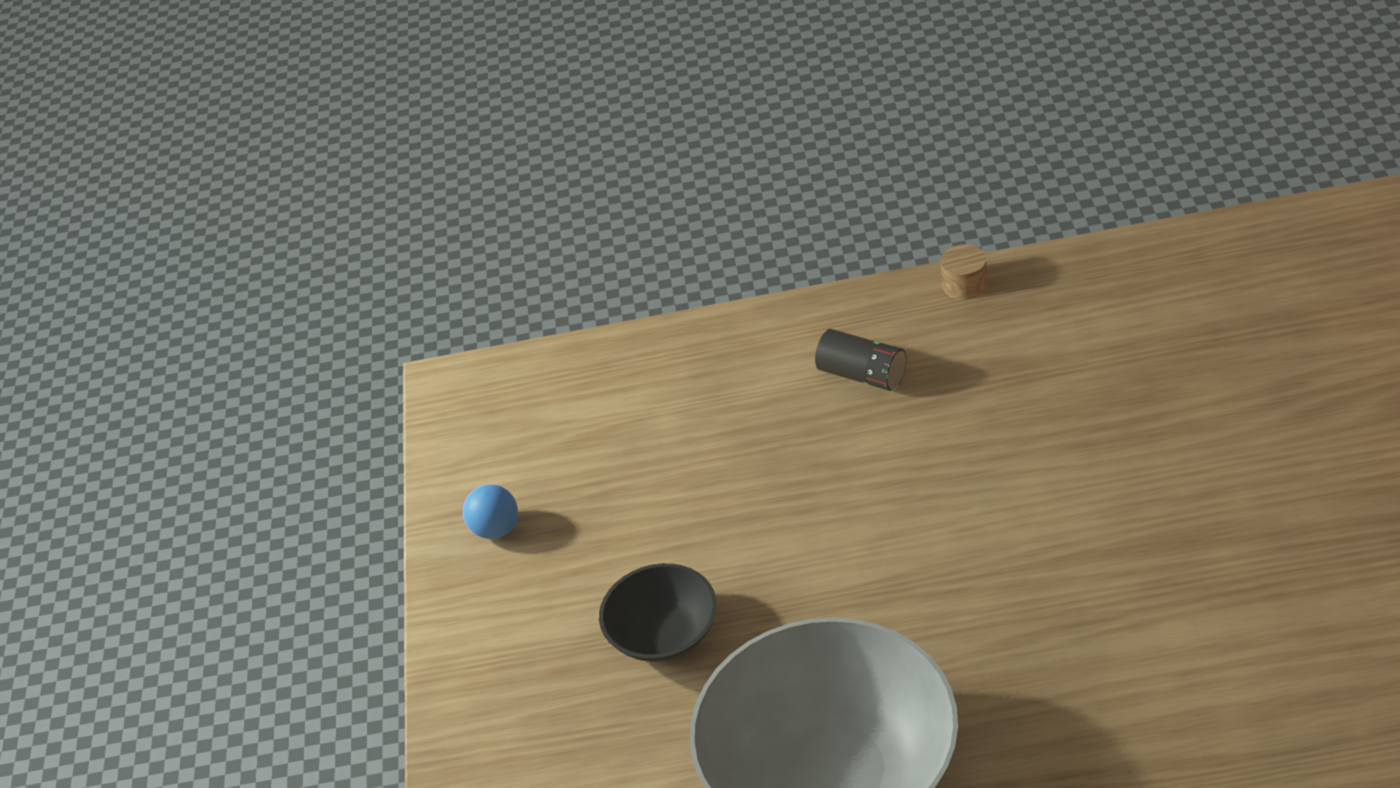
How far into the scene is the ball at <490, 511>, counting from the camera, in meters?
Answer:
Roughly 1.4 m from the viewpoint.
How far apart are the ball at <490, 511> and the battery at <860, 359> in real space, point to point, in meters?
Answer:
Estimated: 0.3 m.
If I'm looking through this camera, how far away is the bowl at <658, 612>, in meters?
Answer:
About 1.4 m from the camera.
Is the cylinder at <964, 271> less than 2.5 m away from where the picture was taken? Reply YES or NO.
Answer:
YES
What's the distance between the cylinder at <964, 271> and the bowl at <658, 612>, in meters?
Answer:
They're about 0.4 m apart.
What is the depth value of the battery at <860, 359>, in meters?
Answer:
Roughly 1.5 m from the viewpoint.
